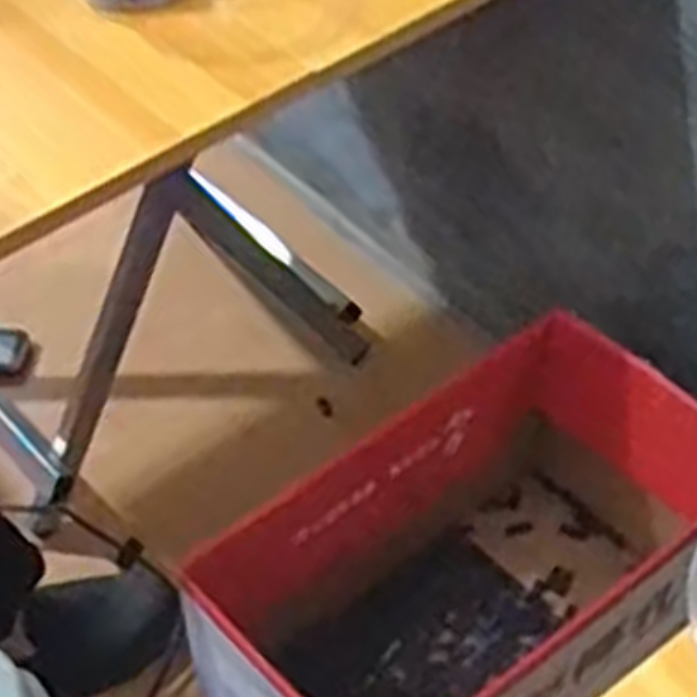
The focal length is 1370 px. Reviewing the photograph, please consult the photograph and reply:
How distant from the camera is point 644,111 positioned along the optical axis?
3.562 ft

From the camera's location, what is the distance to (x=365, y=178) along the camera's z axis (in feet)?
4.659

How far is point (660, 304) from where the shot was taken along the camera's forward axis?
3.773ft

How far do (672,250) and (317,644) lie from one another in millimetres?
422

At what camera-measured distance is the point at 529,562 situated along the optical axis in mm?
1160

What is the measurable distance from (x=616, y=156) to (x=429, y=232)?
0.279 m

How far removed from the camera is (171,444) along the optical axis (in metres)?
1.284

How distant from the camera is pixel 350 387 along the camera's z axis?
4.326 feet

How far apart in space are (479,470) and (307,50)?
0.430m

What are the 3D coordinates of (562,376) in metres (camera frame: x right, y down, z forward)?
(0.166, 0.022, 1.086)

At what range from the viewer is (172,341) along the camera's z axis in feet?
4.682

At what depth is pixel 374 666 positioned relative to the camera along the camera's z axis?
1099mm

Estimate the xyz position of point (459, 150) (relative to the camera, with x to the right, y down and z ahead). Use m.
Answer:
(0.102, -0.183, 1.296)

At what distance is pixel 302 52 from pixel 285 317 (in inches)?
22.34

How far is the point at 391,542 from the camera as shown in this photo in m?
1.105

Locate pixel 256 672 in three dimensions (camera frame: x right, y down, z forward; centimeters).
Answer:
(-6.4, 22.4, 93.8)

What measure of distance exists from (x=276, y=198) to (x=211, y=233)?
0.651 feet

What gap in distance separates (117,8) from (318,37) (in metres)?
0.136
